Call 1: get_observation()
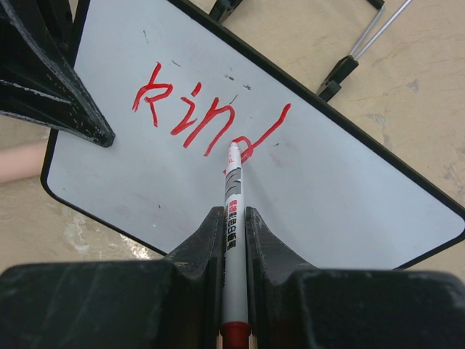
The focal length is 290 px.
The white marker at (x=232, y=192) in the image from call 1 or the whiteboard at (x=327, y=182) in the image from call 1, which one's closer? The white marker.
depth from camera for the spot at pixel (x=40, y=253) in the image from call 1 290mm.
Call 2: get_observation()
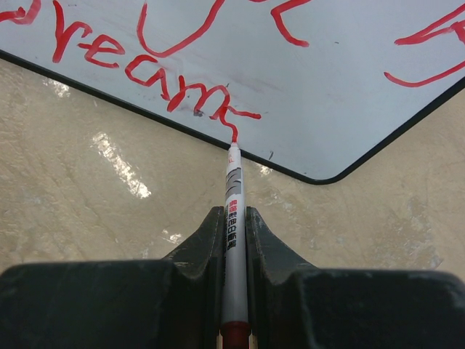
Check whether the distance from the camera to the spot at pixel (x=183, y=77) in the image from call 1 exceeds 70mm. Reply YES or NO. YES.
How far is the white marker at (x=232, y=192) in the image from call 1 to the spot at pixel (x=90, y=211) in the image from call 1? 173mm.
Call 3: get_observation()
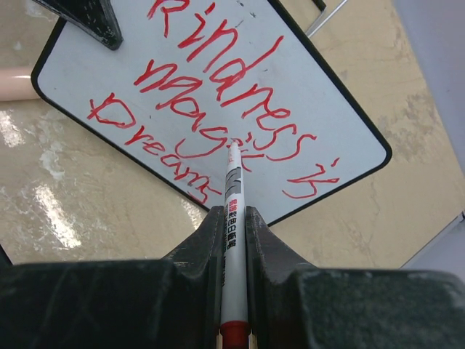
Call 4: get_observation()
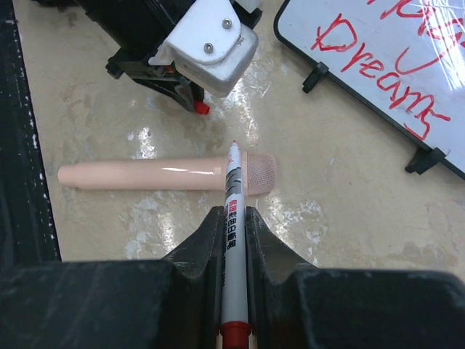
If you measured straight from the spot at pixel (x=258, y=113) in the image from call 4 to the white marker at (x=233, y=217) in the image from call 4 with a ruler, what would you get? 231mm.
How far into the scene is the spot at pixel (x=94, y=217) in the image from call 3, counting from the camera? 330mm.
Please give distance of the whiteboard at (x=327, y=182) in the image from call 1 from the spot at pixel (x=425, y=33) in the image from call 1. 334mm.
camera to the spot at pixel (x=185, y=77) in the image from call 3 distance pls 242mm.
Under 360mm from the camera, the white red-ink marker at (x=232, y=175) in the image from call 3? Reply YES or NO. YES.
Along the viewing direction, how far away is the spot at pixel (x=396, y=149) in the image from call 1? 355mm.
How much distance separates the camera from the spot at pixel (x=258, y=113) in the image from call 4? 339mm.
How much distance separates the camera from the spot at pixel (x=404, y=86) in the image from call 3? 521mm.
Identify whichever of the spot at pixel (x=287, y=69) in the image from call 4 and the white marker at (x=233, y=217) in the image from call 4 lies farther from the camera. The spot at pixel (x=287, y=69) in the image from call 4.
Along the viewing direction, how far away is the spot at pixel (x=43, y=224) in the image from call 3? 311mm.
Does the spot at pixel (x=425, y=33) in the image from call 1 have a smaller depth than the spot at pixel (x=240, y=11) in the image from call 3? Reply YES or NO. NO.
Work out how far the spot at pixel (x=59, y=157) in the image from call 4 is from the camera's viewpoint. 333mm.
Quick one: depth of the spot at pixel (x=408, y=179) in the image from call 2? 238mm.
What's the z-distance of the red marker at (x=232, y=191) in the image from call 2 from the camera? 144mm.
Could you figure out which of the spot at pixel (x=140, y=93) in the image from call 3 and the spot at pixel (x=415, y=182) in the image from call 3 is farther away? The spot at pixel (x=415, y=182) in the image from call 3.
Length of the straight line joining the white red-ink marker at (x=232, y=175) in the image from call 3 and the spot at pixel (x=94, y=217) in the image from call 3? 243mm.
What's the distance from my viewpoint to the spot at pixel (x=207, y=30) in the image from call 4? 162mm.
